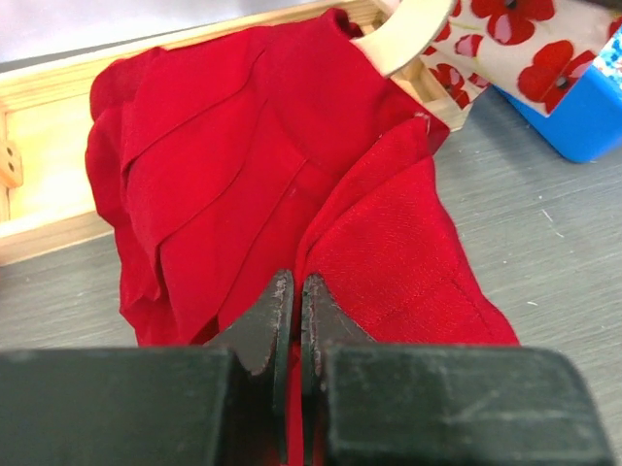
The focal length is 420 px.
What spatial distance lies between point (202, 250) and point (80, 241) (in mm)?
317

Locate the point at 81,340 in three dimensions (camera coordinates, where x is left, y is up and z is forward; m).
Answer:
(0.228, -0.106, 0.408)

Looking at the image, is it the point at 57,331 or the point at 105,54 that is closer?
the point at 57,331

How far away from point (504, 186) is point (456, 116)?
0.104 m

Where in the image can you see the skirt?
[260,165]

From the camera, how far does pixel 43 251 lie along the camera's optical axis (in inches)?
17.50

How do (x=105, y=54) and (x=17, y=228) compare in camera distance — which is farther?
(x=105, y=54)

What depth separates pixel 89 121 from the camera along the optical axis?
0.527 metres

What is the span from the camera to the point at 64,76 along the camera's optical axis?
522 millimetres

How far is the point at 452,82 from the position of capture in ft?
1.416

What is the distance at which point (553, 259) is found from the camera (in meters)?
0.462

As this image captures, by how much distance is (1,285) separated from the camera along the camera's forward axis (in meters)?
0.431

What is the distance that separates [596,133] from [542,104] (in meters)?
0.181

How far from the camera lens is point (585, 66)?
0.959 feet

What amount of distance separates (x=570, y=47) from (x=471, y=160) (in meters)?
0.234

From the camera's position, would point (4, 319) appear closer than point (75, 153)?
Yes

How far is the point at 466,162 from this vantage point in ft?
1.709

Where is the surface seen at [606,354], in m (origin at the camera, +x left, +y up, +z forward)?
(-0.292, -0.120, 0.415)
